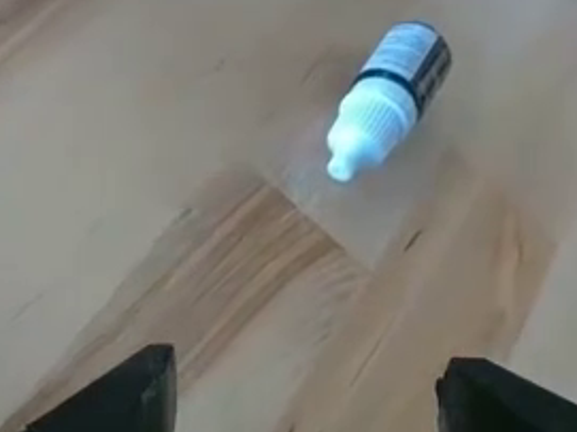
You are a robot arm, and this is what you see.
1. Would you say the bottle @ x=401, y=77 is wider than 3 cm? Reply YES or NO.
NO
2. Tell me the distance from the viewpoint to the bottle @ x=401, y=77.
17.0 cm
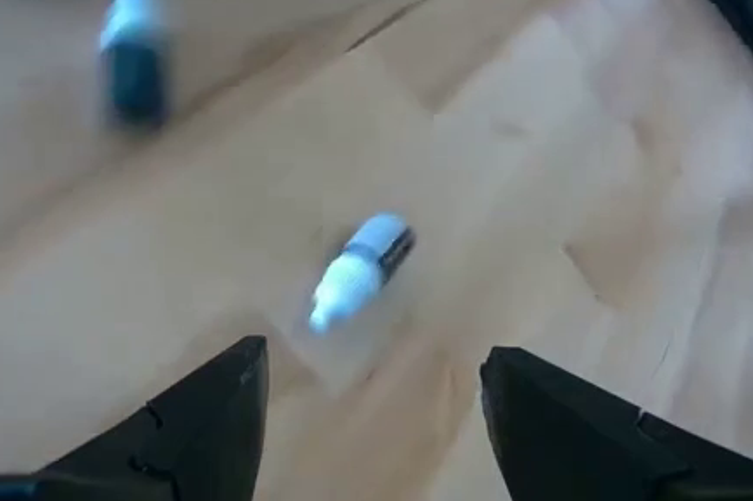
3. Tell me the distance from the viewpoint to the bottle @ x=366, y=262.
18.9 cm
